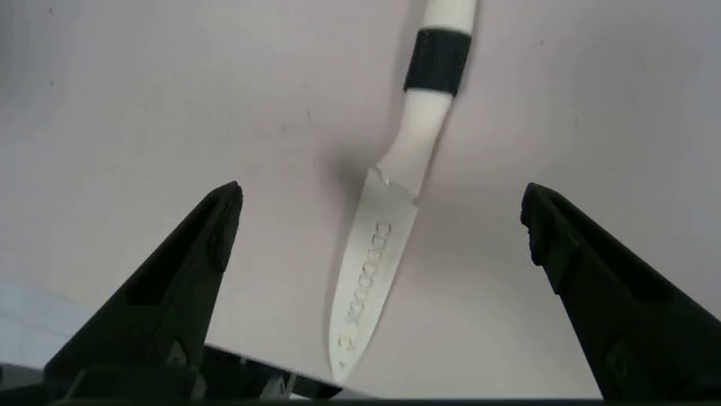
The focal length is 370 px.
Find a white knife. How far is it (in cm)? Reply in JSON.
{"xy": [394, 179], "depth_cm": 17.2}
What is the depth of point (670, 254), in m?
0.172
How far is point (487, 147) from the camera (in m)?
0.172
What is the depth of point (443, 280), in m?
0.187
